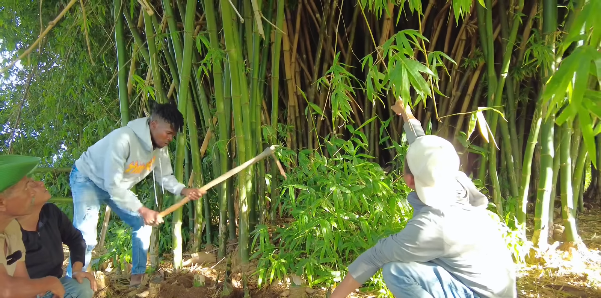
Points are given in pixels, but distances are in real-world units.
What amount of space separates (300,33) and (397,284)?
5.18 ft

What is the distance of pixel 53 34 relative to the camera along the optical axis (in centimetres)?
253

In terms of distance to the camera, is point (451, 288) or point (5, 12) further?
point (5, 12)

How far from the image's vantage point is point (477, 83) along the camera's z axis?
2125 millimetres

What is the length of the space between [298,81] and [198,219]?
99 cm

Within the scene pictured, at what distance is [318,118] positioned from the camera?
2170 mm

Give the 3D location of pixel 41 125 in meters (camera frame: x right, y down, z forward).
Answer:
(-2.01, -0.18, 2.81)

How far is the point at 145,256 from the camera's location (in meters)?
1.80

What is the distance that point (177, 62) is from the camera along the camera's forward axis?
6.14 feet

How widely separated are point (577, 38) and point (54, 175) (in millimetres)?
3245

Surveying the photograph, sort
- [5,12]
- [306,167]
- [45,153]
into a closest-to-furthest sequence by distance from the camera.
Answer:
[306,167] < [5,12] < [45,153]

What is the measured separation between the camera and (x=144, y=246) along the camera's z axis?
5.86 ft

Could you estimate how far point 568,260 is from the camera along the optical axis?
1.82 m

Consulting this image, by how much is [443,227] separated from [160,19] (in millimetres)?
1920

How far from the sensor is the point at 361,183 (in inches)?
67.8

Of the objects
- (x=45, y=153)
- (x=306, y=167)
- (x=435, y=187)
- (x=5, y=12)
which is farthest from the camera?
(x=45, y=153)

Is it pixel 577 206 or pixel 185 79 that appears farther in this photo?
pixel 577 206

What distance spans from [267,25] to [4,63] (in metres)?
1.92

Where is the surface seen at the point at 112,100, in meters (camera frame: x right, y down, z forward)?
(-1.29, -0.33, 2.48)

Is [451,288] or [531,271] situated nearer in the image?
[451,288]

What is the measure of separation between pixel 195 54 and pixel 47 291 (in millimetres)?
1320

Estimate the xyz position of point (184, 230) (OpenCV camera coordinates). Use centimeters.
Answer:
(-72, 50, 226)

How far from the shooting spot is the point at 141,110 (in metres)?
2.08
